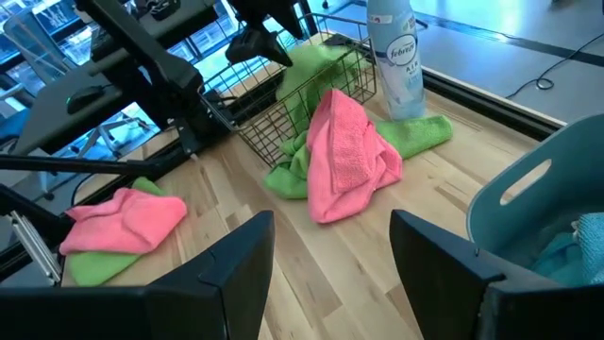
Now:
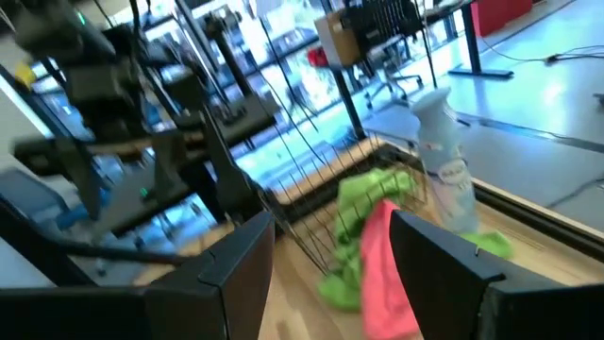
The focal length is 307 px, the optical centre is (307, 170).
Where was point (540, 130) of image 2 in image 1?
[493, 31]
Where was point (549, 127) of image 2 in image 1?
[502, 27]
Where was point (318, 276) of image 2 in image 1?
[265, 170]
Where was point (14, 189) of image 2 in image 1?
out of view
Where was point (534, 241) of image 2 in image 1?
[474, 122]
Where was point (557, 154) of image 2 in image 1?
[507, 55]
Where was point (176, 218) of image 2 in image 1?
[123, 135]
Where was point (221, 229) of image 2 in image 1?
[164, 135]
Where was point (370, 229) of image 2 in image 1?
[317, 119]
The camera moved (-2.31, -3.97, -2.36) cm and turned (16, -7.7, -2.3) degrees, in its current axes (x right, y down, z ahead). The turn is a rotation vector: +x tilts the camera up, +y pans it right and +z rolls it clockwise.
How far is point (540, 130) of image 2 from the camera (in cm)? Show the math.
Match in image 1: (493, 31)
Lens distortion: small
With the camera's turn undone = (493, 31) rotated by (-16, 7.7, 2.3) degrees = (540, 125)
Parallax in y = 125 - 130 = -5 px, too small to triangulate
Estimated depth: about 198.2 cm
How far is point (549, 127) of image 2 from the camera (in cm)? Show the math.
Match in image 1: (502, 27)
Lens distortion: small
With the camera's turn undone = (502, 27) rotated by (-16, 7.7, 2.3) degrees = (549, 121)
Parallax in y = 121 - 127 = -6 px, too small to triangulate
Estimated depth: about 196.8 cm
